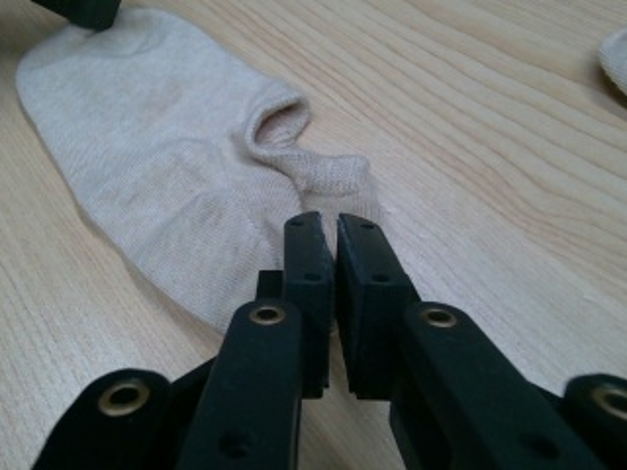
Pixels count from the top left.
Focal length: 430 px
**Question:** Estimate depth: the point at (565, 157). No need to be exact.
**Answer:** roughly 140 mm

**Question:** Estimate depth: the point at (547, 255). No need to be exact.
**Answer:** roughly 121 mm

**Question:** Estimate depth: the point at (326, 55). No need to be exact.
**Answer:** roughly 175 mm

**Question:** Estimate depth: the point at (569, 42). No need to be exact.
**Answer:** roughly 171 mm

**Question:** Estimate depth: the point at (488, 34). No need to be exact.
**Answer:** roughly 177 mm

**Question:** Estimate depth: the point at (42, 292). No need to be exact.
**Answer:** roughly 121 mm

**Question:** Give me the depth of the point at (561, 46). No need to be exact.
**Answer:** roughly 170 mm

